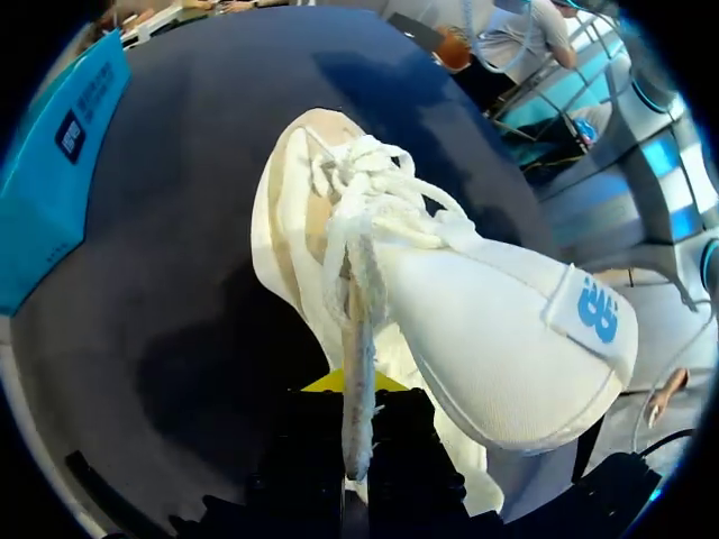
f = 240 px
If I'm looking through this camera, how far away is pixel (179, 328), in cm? 14.5
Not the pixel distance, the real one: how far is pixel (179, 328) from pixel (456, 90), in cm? 57.0
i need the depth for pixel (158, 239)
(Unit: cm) 15.1
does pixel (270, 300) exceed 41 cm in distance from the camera No
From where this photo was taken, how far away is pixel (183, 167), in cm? 16.9
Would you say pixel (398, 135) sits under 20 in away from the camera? Yes
